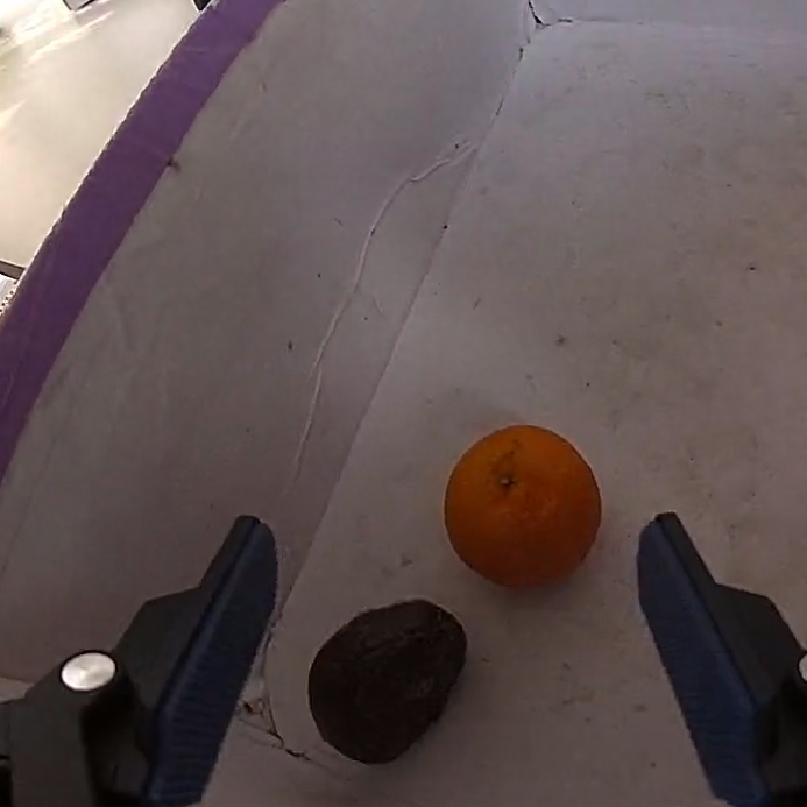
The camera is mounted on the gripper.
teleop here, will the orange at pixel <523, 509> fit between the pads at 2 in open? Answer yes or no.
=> yes
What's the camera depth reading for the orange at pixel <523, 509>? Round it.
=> 6 in from the camera.
